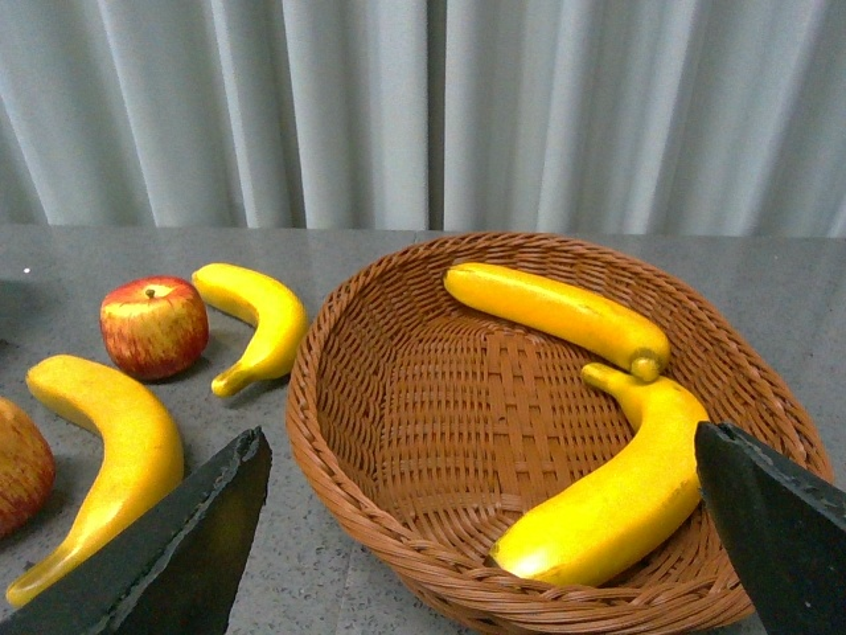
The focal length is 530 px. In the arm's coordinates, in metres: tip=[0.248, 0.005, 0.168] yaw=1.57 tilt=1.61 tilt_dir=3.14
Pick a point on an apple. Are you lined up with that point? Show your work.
Apple: pixel (153, 318)
Where the gripper would land if lowered straight down: below the picture
Error right in the picture ~ -0.192 m
Error up in the picture ~ 0.236 m
Picture right, in the arm's axes = (cos(yaw), sin(yaw)) = (cos(1.57), sin(1.57)) = (0.001, 1.000)
Picture up, in the arm's axes = (-sin(yaw), cos(yaw)) = (-1.000, 0.001)
Move = error right * picture right + error up * picture up = -0.192 * (0.001, 1.000) + 0.236 * (-1.000, 0.001) = (-0.236, -0.192) m
New position = tip + move = (0.248, 0.005) + (-0.236, -0.192) = (0.012, -0.187) m
Length of the move = sqrt((-0.236)**2 + (-0.192)**2) = 0.304 m
Lined up (within 0.02 m)? 0.304 >= 0.02, so no
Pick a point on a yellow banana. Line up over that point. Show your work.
Yellow banana: pixel (562, 310)
Where the gripper would land if lowered straight down: below the picture
Error right in the picture ~ 0.089 m
Error up in the picture ~ 0.260 m
Picture right, in the arm's axes = (cos(yaw), sin(yaw)) = (cos(1.57), sin(1.57)) = (0.001, 1.000)
Picture up, in the arm's axes = (-sin(yaw), cos(yaw)) = (-1.000, 0.001)
Move = error right * picture right + error up * picture up = 0.089 * (0.001, 1.000) + 0.260 * (-1.000, 0.001) = (-0.260, 0.089) m
New position = tip + move = (0.248, 0.005) + (-0.260, 0.089) = (-0.012, 0.094) m
Length of the move = sqrt((-0.260)**2 + 0.089**2) = 0.275 m
Lined up already (within 0.02 m)? 0.275 >= 0.02, so no
